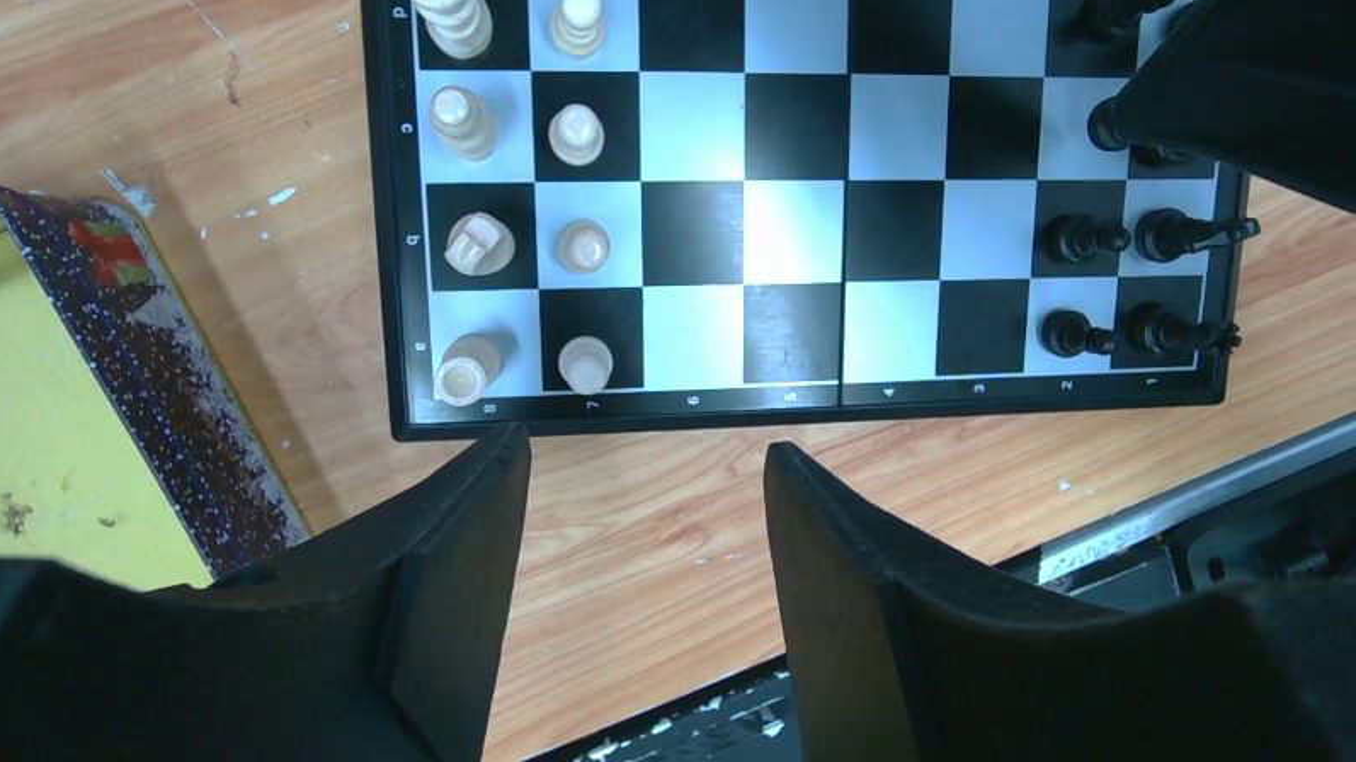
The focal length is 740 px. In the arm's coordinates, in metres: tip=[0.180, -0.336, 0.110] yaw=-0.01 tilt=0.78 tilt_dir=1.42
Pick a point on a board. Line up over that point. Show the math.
Board: at (843, 90)
Where the gripper would land: (613, 392)
Error right in the image ≈ 0.069 m
Error up in the image ≈ 0.094 m
Image right, in the arm's axes = (cos(yaw), sin(yaw)) = (cos(-0.01), sin(-0.01)) = (1.000, -0.010)
Image up, in the arm's axes = (-sin(yaw), cos(yaw)) = (0.010, 1.000)
Move = error right × image right + error up × image up = 0.069 × (1.000, -0.010) + 0.094 × (0.010, 1.000) = (0.070, 0.093) m
Target = tip + move = (0.180, -0.336) + (0.070, 0.093) = (0.250, -0.243) m
Distance to move = √(0.070² + 0.093²) = 0.116 m
Lined up already (within 0.02 m)? 0.116 ≥ 0.02, so no
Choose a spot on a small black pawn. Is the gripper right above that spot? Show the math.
Small black pawn: at (1123, 4)
Where the gripper would land: (613, 392)
Error right in the image ≈ 0.153 m
Error up in the image ≈ 0.122 m
Image right, in the arm's axes = (cos(yaw), sin(yaw)) = (cos(-0.01), sin(-0.01)) = (1.000, -0.010)
Image up, in the arm's axes = (-sin(yaw), cos(yaw)) = (0.010, 1.000)
Move = error right × image right + error up × image up = 0.153 × (1.000, -0.010) + 0.122 × (0.010, 1.000) = (0.154, 0.120) m
Target = tip + move = (0.180, -0.336) + (0.154, 0.120) = (0.334, -0.216) m
Distance to move = √(0.154² + 0.120²) = 0.195 m
Lined up (within 0.02 m)? 0.195 ≥ 0.02, so no
